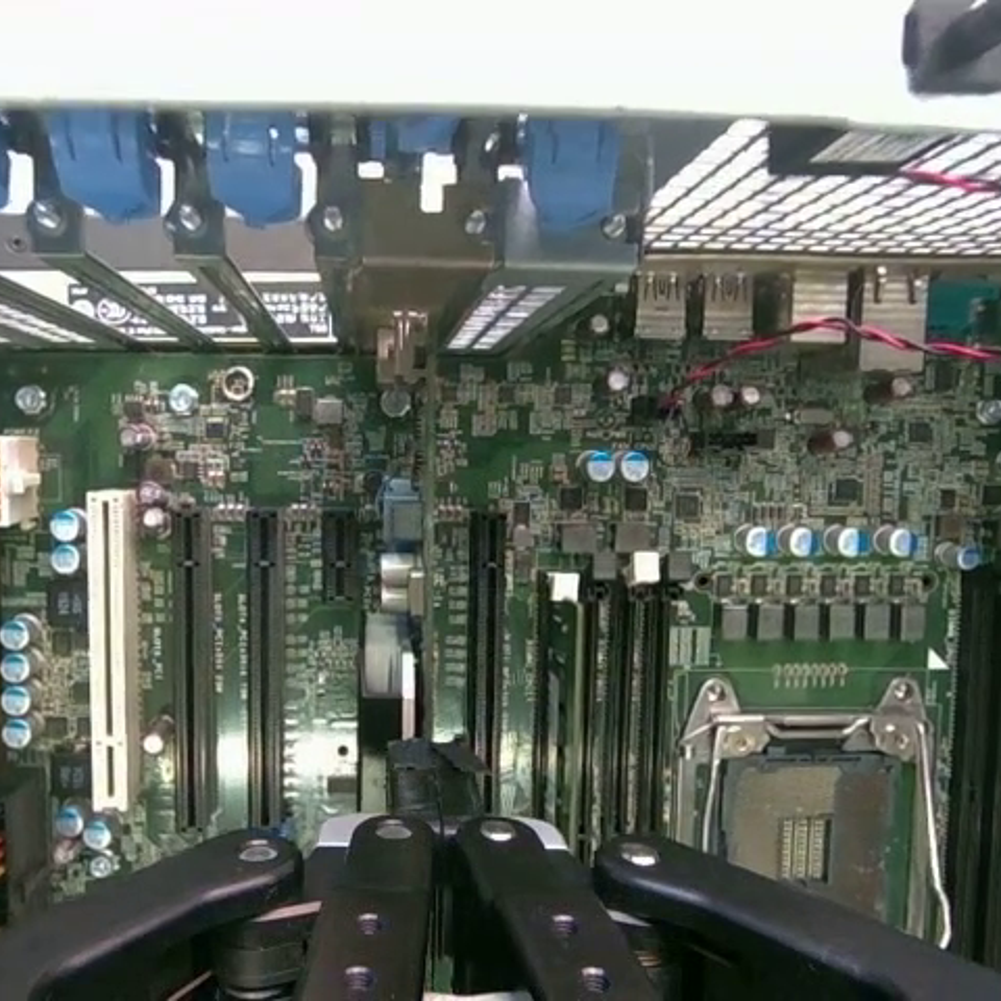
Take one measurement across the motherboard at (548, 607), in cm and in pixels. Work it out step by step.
True size: about 27.3 cm
Edge pixels: (3, 581), (957, 627)
Apparent size = sqrt((957 - 3)^2 + (627 - 581)^2) = 955 px
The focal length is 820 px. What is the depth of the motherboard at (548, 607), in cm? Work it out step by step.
Distance from the camera = focal length * true size / apparent size = 820 * 27.3 / 955 = 23.4 cm
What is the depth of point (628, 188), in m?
0.12
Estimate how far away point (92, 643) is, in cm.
21.9
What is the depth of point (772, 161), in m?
0.10
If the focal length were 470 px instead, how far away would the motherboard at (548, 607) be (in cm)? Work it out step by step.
Distance from the camera = focal length * true size / apparent size = 470 * 27.3 / 955 = 13.4 cm
